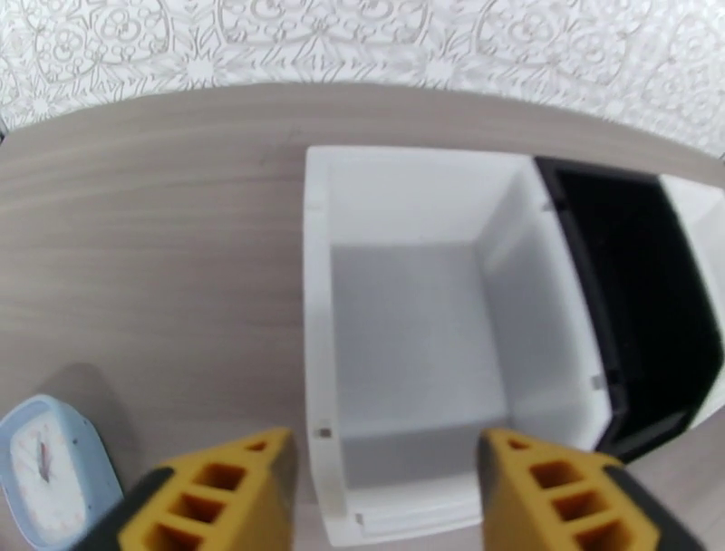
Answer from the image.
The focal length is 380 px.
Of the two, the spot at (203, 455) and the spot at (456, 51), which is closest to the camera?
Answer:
spot at (203, 455)
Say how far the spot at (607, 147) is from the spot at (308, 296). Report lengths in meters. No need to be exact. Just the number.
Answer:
0.37
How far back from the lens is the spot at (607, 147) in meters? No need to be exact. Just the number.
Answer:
0.34
